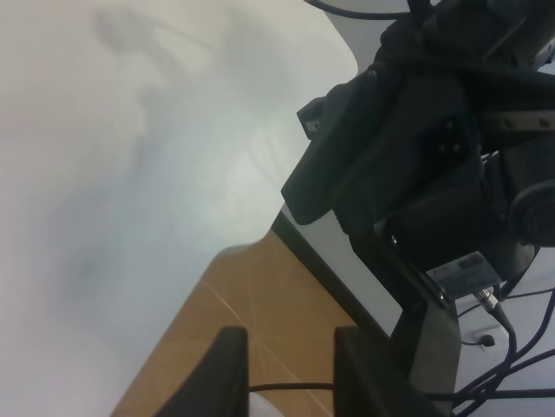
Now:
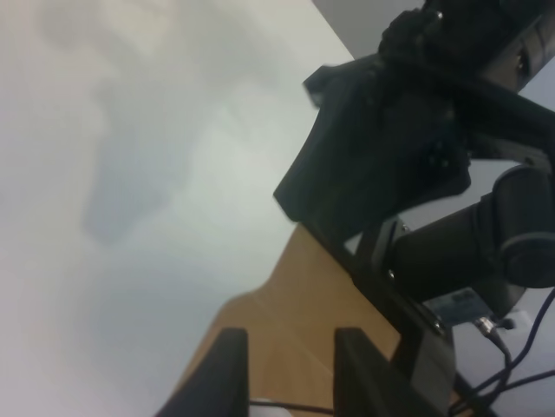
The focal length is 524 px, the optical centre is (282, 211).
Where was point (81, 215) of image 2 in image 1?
[58, 133]
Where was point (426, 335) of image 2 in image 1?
[429, 309]
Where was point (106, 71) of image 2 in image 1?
out of view
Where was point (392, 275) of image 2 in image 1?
[395, 241]
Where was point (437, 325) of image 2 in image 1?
[441, 297]
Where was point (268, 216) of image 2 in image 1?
[263, 171]
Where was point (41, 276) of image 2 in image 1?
[9, 191]
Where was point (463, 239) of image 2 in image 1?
[472, 197]
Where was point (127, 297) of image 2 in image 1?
[110, 229]
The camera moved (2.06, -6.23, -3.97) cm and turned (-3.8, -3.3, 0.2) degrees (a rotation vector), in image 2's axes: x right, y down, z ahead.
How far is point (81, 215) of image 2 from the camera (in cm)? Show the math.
Same point in image 1: (58, 133)
Lens distortion: small
Corrected for the turn = (58, 133) rotated by (3.8, 3.3, -0.2) degrees = (90, 100)
Disparity in y = 100 - 215 = -115 px
Pixels from centre = 100 - 211 = -111 px
Depth = (focal length * move down - pixels from centre * move ahead) / disparity = (524 * (-6.23) - (-111) * (-3.97)) / (-115) = (-3264.52 - 440.67) / (-115) = -3705.19 / (-115) = 32.2 cm
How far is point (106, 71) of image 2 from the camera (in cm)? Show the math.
Same point in image 1: out of view, so can't triangulate
Estimated depth ~ 38.4 cm
